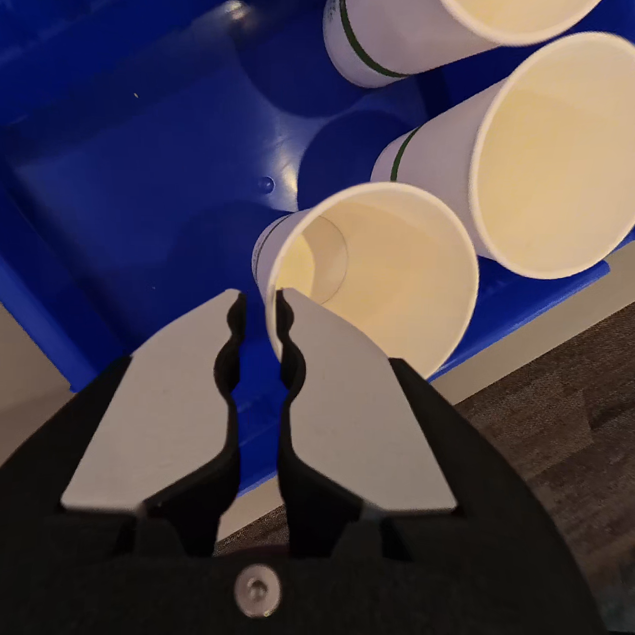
| nearer the camera, the point at (198, 173) or the point at (620, 193) | The point at (620, 193). |
| closest to lens, the point at (399, 325) or the point at (115, 540) | The point at (115, 540). |
| Euclidean the point at (115, 540)–the point at (620, 193) | 22.5 cm. |
